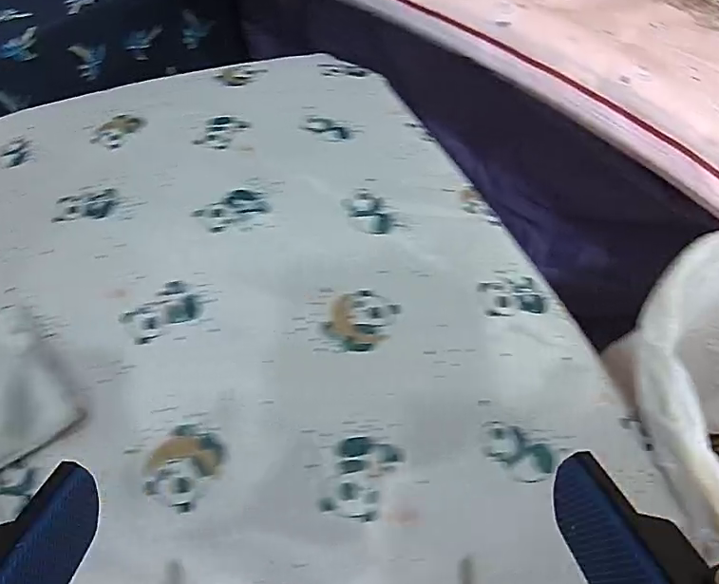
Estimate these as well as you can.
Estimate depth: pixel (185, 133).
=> 34.0 cm
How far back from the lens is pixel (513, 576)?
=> 19.5 cm
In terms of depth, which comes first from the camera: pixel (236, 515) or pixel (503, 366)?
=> pixel (236, 515)
